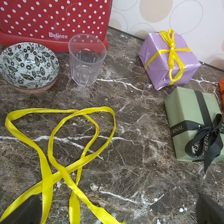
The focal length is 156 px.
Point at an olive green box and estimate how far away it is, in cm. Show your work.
Position in the image: (183, 107)
Edges: (182, 87), (210, 164)
Apparent span = √((210 − 182)² + (164 − 87)²) = 82 px
True span ≈ 19.1 cm
Distance = focal length × true span / apparent span = 156 × 19.1 / 82 = 36.3 cm
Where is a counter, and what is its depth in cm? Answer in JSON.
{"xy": [137, 169], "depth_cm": 35.7}
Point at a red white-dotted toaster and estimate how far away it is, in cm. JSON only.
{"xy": [51, 6], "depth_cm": 32.5}
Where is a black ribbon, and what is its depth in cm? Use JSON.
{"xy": [208, 130], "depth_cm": 36.3}
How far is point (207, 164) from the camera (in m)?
0.34
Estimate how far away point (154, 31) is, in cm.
57.4
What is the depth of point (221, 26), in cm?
53.5
